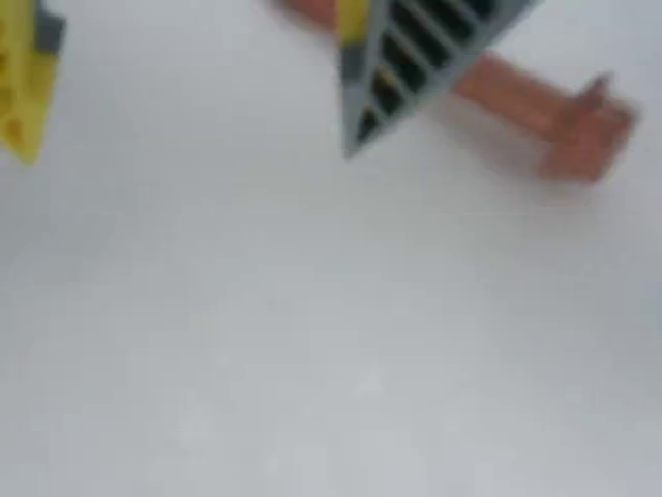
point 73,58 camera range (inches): 6.0
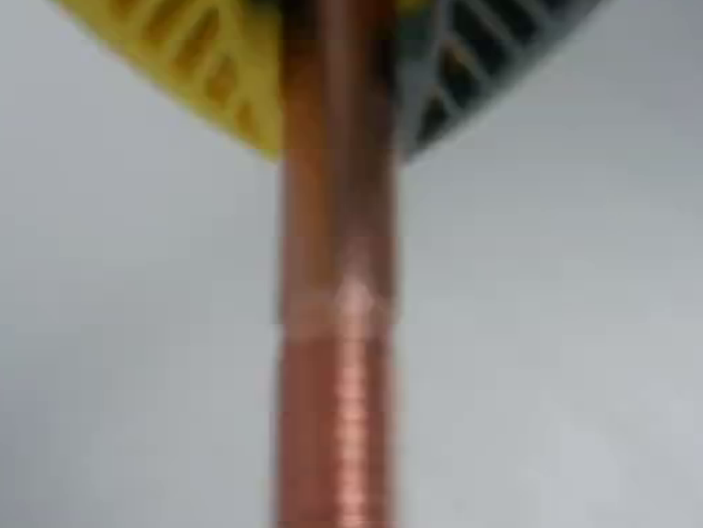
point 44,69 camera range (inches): 8.2
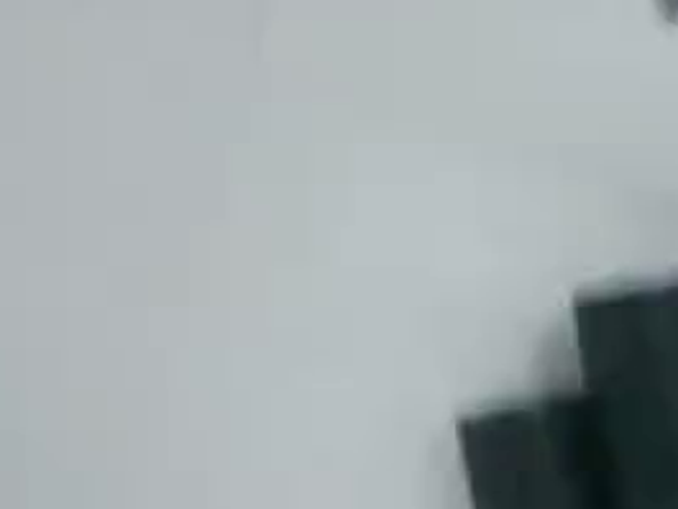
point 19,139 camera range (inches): 12.2
